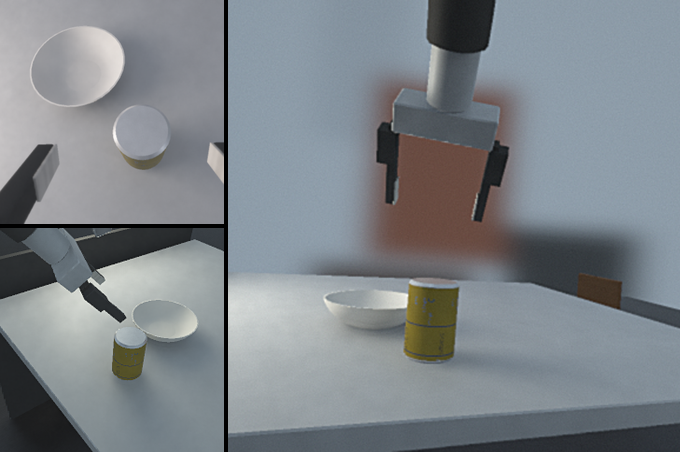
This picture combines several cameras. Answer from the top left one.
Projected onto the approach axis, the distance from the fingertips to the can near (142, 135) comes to 102 mm.
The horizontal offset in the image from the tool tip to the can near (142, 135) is 18 mm right.
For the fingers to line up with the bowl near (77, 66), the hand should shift 100 mm left.
